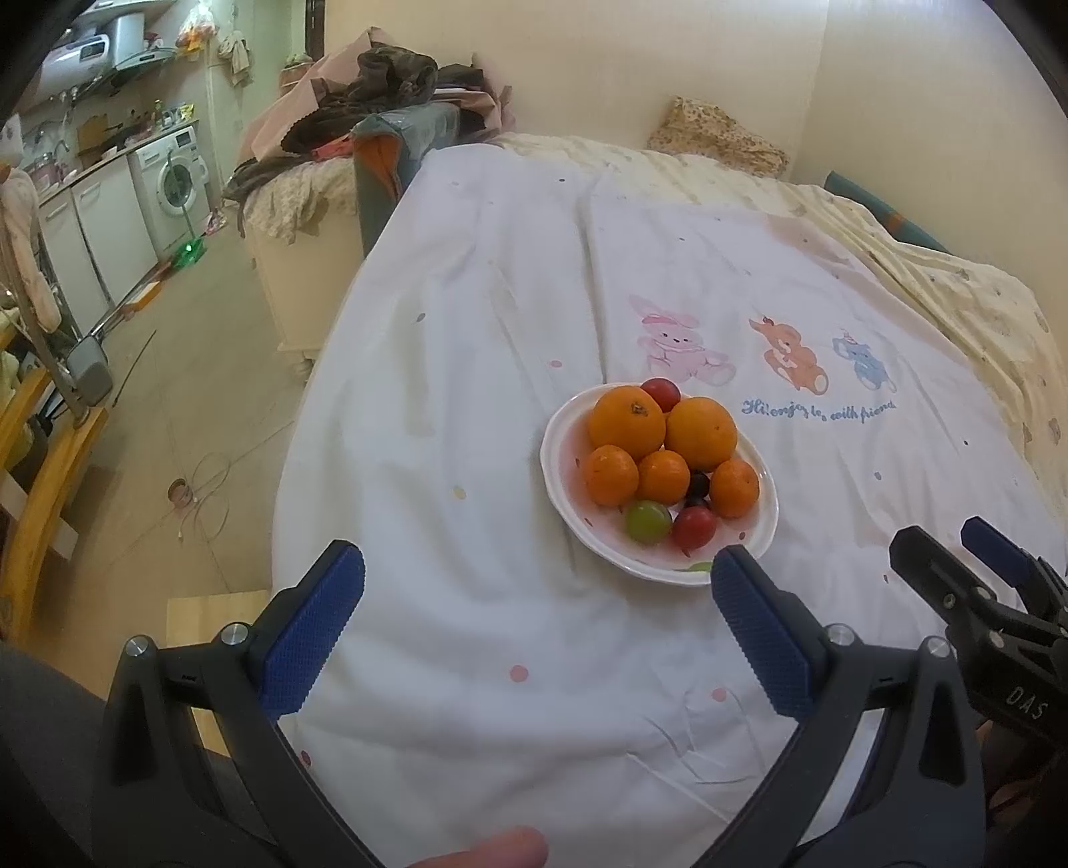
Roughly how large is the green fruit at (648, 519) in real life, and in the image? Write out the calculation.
Physical size ≈ 3.1 cm
Endpoints: (648, 500), (648, 545)
Apparent size = 545 - 500 = 45 px
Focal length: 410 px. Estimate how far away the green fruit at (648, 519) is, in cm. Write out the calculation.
Distance = focal length × physical size / apparent size = 410 × 3.1 / 45 = 28.2 cm
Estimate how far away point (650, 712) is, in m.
0.19
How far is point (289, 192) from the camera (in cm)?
57.3
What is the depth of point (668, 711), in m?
0.19
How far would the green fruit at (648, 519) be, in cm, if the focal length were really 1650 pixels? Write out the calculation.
Distance = focal length × physical size / apparent size = 1650 × 3.1 / 45 = 113.7 cm
